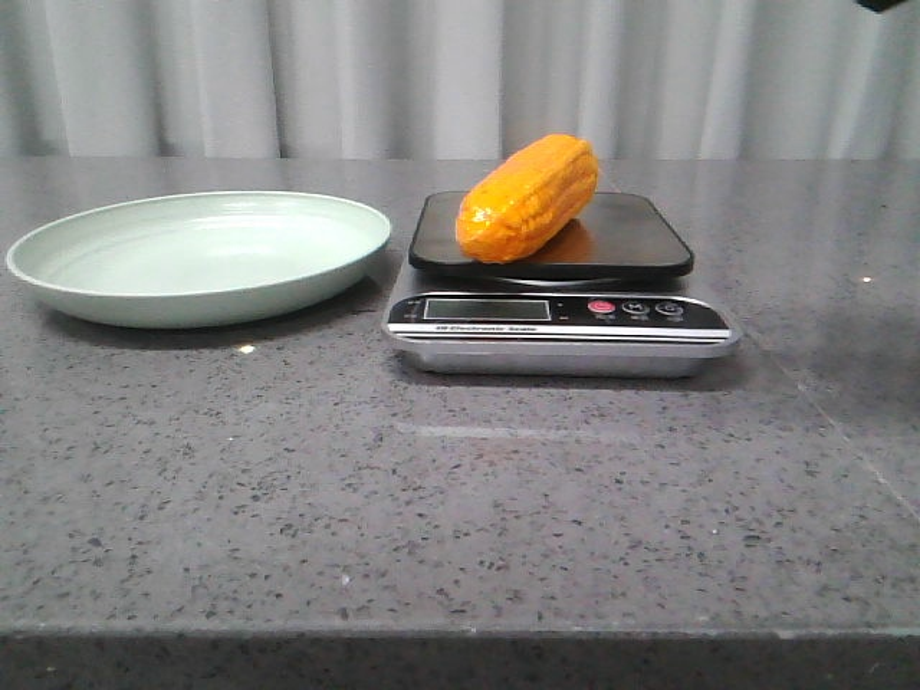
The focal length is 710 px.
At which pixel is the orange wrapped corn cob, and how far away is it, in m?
(526, 196), 0.310 m
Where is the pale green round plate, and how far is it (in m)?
(118, 263), 0.425 m
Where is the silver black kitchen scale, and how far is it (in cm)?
(552, 273), 32.3 cm
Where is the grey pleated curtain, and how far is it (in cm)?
(82, 81), 73.4 cm
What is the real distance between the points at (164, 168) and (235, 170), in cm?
11.0
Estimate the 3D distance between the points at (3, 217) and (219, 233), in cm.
48.2
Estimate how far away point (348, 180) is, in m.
0.778
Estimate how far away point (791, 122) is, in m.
0.811
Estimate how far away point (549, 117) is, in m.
0.816
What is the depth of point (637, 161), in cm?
81.6
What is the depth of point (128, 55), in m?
0.740
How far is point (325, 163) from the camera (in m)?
0.811
